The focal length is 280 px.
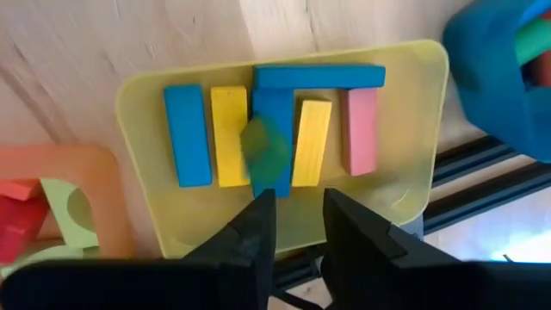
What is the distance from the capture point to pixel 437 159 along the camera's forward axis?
0.866ft

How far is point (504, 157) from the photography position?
266 millimetres

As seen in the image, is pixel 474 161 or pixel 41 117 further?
pixel 474 161

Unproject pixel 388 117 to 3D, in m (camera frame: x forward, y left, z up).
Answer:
(0.222, -0.091, 0.028)

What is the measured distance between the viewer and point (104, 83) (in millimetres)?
190

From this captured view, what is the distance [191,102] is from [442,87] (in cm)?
16.0

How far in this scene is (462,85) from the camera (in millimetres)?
234

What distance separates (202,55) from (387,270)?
0.18 metres

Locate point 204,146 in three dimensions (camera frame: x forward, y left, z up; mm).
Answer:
(205, 51, 5)

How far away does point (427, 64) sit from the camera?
171 millimetres

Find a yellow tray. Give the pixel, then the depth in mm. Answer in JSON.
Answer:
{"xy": [405, 186], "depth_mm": 216}

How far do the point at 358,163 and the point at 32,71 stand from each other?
9.55 inches

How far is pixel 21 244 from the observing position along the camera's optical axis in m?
0.17

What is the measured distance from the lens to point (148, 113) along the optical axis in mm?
203

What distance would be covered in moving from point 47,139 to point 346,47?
0.23 meters

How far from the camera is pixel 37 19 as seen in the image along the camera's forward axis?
0.17m

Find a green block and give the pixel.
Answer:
[268,148]

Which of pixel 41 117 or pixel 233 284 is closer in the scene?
pixel 233 284

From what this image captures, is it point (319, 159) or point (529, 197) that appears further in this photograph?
point (529, 197)
